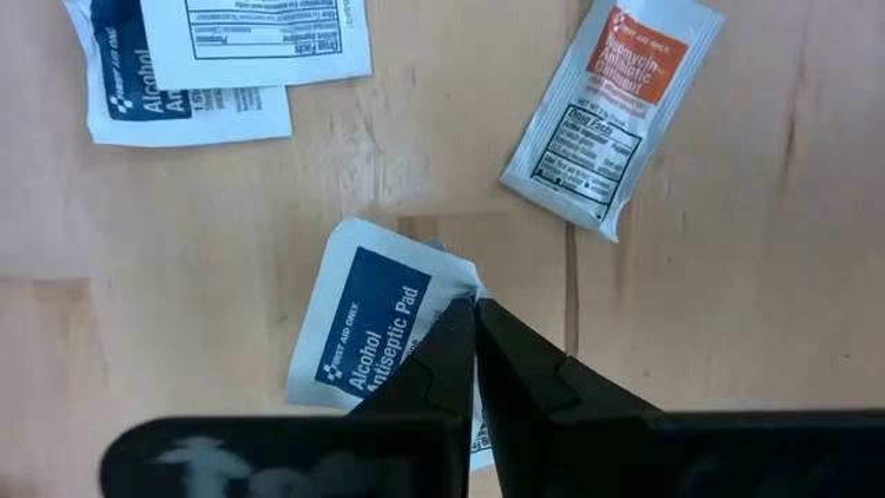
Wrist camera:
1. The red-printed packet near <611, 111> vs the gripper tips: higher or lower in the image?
higher
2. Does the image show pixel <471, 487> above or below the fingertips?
below
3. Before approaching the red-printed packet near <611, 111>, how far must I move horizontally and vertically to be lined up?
right 35 millimeters, up 49 millimeters
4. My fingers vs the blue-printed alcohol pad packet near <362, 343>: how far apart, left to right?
left 32 millimeters
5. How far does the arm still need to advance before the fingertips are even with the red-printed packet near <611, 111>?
around 27 millimeters
